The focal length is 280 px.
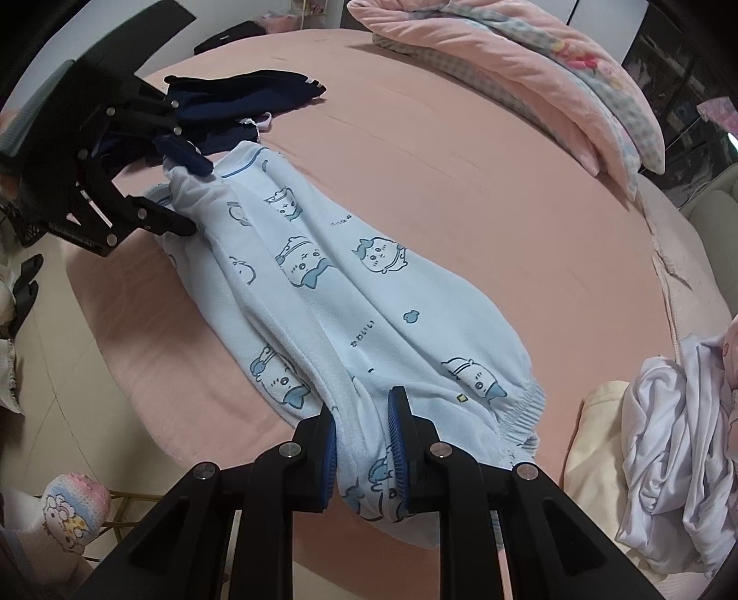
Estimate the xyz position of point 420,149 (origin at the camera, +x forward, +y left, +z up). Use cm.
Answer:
(31.1, -6.6, 21.9)

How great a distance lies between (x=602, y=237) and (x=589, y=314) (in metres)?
0.20

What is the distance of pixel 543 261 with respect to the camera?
0.26 metres

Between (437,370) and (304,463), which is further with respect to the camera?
(437,370)

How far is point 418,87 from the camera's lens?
451 millimetres

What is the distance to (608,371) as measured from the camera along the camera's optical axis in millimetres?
213

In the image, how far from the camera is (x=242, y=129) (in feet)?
0.87

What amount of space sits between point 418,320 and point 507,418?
8.0cm

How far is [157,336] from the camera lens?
0.527 ft

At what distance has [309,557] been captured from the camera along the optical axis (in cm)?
12.0

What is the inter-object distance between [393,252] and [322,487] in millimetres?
164

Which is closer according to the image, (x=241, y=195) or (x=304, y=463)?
(x=304, y=463)

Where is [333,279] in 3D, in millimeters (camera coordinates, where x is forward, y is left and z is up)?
(172, 22, 25)

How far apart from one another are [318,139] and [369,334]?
10.43 inches

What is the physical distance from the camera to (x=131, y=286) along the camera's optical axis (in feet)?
0.56

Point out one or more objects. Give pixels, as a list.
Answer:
- folded pink quilt (531, 79)

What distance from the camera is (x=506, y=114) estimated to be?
48.3 centimetres

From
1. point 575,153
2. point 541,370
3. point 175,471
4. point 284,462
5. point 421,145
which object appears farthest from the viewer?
point 575,153
